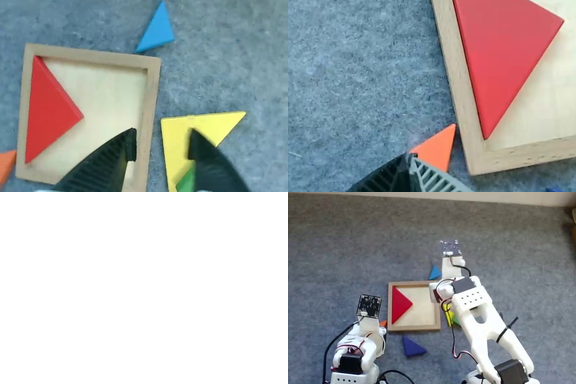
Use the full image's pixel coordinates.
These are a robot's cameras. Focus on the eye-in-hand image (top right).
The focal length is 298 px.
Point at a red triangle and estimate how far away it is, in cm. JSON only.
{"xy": [496, 33], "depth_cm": 14.1}
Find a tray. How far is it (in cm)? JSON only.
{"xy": [466, 112], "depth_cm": 13.7}
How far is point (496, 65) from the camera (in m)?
0.138
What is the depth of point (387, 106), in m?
0.147
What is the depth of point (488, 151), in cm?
13.4
